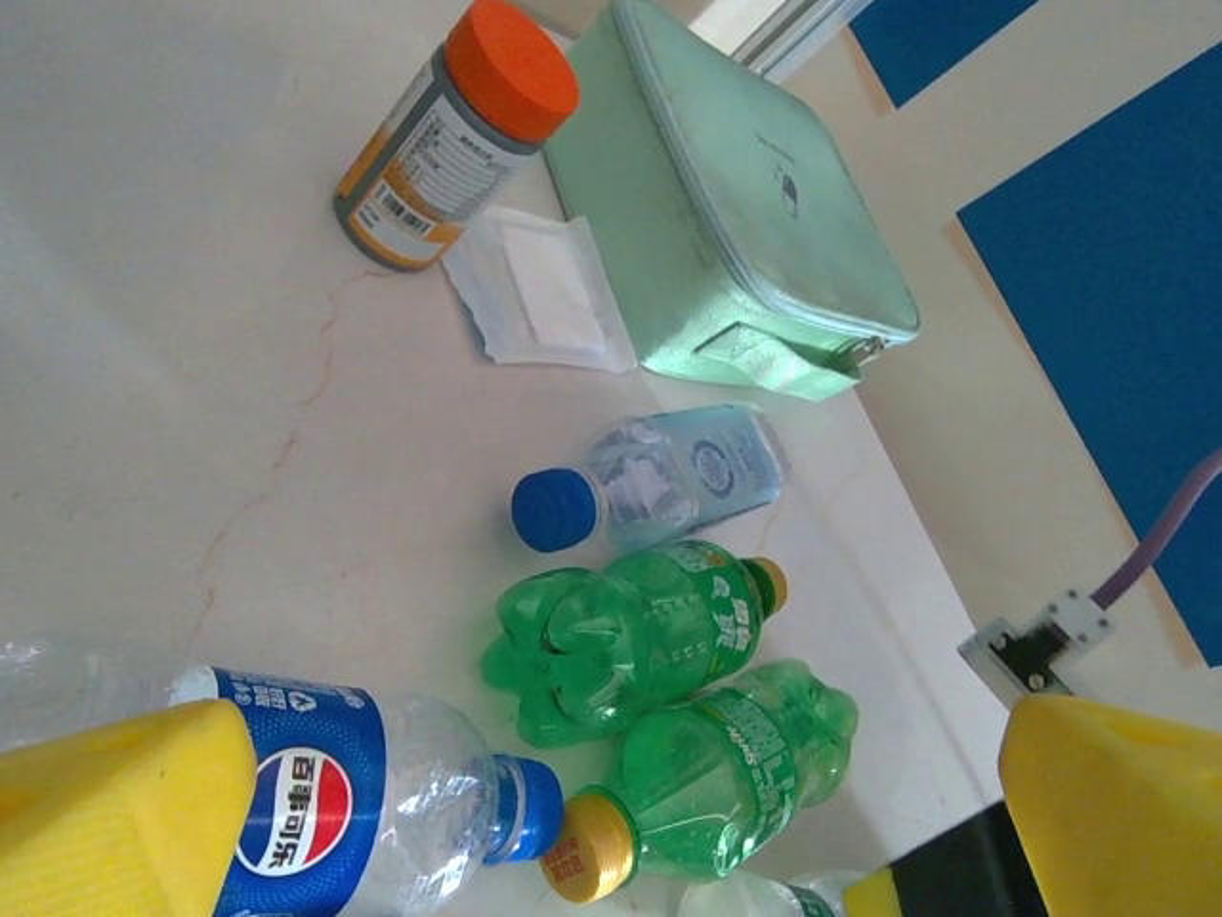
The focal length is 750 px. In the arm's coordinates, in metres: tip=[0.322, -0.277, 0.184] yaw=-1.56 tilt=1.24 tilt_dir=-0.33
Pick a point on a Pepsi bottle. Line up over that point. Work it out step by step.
Pepsi bottle: pixel (327, 805)
Going straight down, the gripper lands at: (266, 858)
Offset right in the image: about 0.010 m
Offset up in the image: about 0.012 m
Image right, in the arm's axes = (cos(yaw), sin(yaw)) = (cos(-1.56), sin(-1.56)) = (0.011, -1.000)
Image up, in the arm's axes = (-sin(yaw), cos(yaw)) = (1.000, 0.011)
Move = offset right * image right + offset up * image up = 0.010 * (0.011, -1.000) + 0.012 * (1.000, 0.011) = (0.012, -0.010) m
New position = tip + move = (0.322, -0.277) + (0.012, -0.010) = (0.334, -0.287) m
Distance to move = sqrt(0.012^2 + (-0.010)^2) = 0.016 m
Already lined up (within 0.02 m)? 0.016 < 0.02, so yes
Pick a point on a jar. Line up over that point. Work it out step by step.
Jar: pixel (449, 144)
Going straight down, the gripper lands at: (266, 858)
Offset right in the image: about -0.007 m, ignoring height (the point only appears right of the landing spot because of the viewpoint)
Offset up in the image: about 0.240 m
Image right, in the arm's axes = (cos(yaw), sin(yaw)) = (cos(-1.56), sin(-1.56)) = (0.011, -1.000)
Image up, in the arm's axes = (-sin(yaw), cos(yaw)) = (1.000, 0.011)
Move = offset right * image right + offset up * image up = -0.007 * (0.011, -1.000) + 0.240 * (1.000, 0.011) = (0.240, 0.010) m
New position = tip + move = (0.322, -0.277) + (0.240, 0.010) = (0.562, -0.267) m
Distance to move = sqrt(0.240^2 + 0.010^2) = 0.240 m
Already lined up (within 0.02 m)? 0.240 >= 0.02, so no
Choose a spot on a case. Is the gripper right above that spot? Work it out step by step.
Case: pixel (736, 213)
Going straight down, the gripper lands at: (266, 858)
Offset right in the image: about 0.149 m
Offset up in the image: about 0.324 m
Image right, in the arm's axes = (cos(yaw), sin(yaw)) = (cos(-1.56), sin(-1.56)) = (0.011, -1.000)
Image up, in the arm's axes = (-sin(yaw), cos(yaw)) = (1.000, 0.011)
Move = offset right * image right + offset up * image up = 0.149 * (0.011, -1.000) + 0.324 * (1.000, 0.011) = (0.326, -0.145) m
New position = tip + move = (0.322, -0.277) + (0.326, -0.145) = (0.648, -0.422) m
Distance to move = sqrt(0.326^2 + (-0.145)^2) = 0.357 m
Lined up (within 0.02 m)? 0.357 >= 0.02, so no
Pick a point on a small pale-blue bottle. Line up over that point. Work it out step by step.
Small pale-blue bottle: pixel (669, 480)
Going straight down, the gripper lands at: (266, 858)
Offset right in the image: about 0.130 m
Offset up in the image: about 0.161 m
Image right, in the arm's axes = (cos(yaw), sin(yaw)) = (cos(-1.56), sin(-1.56)) = (0.011, -1.000)
Image up, in the arm's axes = (-sin(yaw), cos(yaw)) = (1.000, 0.011)
Move = offset right * image right + offset up * image up = 0.130 * (0.011, -1.000) + 0.161 * (1.000, 0.011) = (0.162, -0.128) m
New position = tip + move = (0.322, -0.277) + (0.162, -0.128) = (0.484, -0.405) m
Distance to move = sqrt(0.162^2 + (-0.128)^2) = 0.206 m
Already lined up (within 0.02 m)? 0.206 >= 0.02, so no
